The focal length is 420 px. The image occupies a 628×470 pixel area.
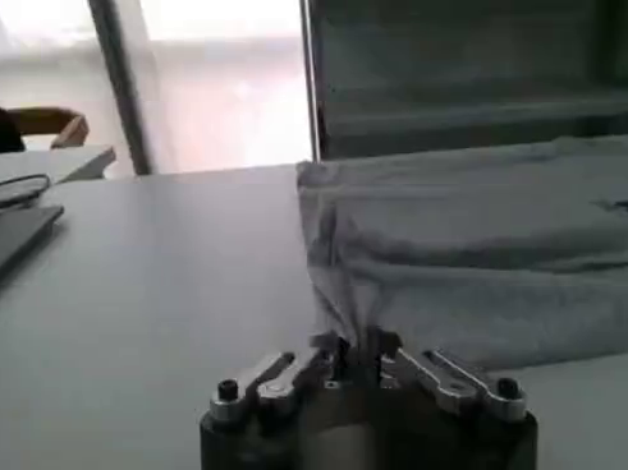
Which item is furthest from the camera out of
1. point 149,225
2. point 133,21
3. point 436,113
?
point 133,21

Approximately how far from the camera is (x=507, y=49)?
1323 millimetres

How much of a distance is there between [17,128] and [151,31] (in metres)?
0.562

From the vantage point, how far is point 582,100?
1.063 metres

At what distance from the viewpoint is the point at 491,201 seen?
0.376 metres

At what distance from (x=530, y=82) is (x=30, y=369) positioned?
1.457 metres

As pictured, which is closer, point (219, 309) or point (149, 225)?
point (219, 309)

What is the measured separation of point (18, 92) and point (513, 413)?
1.955 m

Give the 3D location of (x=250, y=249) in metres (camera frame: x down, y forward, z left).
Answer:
(0.012, 0.331, 0.049)

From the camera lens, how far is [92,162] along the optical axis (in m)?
0.633

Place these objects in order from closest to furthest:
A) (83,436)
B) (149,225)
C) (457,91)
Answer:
(83,436)
(149,225)
(457,91)

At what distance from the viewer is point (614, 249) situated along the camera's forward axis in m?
0.286

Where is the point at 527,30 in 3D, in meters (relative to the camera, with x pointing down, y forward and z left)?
(-0.644, 1.299, -0.671)

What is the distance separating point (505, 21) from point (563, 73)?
27.1 cm

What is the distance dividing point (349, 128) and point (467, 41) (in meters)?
0.589

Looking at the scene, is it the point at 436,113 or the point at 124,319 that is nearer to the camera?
the point at 124,319

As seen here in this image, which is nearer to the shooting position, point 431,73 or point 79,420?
point 79,420

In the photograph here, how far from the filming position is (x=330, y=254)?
0.298m

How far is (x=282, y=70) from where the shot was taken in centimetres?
152.4

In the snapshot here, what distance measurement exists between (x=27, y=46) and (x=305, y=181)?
1588 millimetres

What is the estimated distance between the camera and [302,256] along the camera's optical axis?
0.315 metres

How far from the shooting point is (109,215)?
1.388 feet

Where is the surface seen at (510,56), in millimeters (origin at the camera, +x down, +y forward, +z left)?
(-573, 1333, -633)
